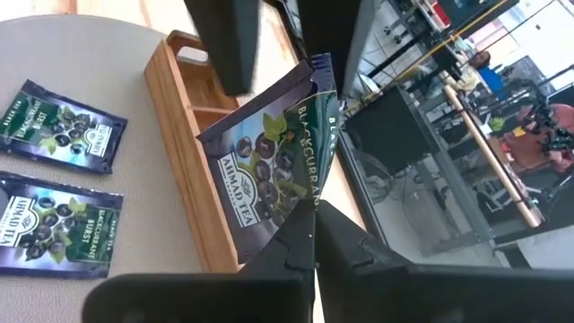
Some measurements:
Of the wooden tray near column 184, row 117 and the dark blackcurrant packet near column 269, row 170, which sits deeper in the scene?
The wooden tray.
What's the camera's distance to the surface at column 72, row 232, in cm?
About 20.0 cm.
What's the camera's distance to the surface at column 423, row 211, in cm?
About 280.4 cm.
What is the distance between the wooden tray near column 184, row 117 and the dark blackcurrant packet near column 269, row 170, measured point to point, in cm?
About 17.7 cm.
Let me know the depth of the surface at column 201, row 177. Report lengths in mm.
About 251 mm.
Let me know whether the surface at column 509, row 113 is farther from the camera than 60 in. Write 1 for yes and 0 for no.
1
